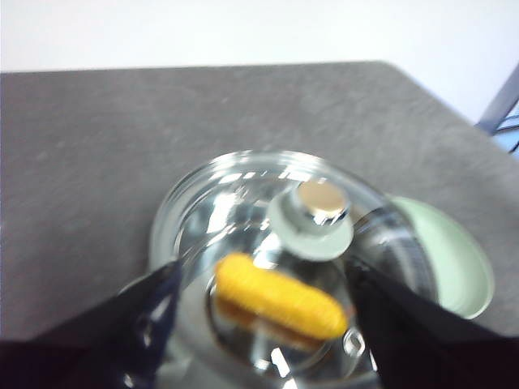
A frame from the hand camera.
- gap fingertips the corn @ <280, 295> (inches): 8.2
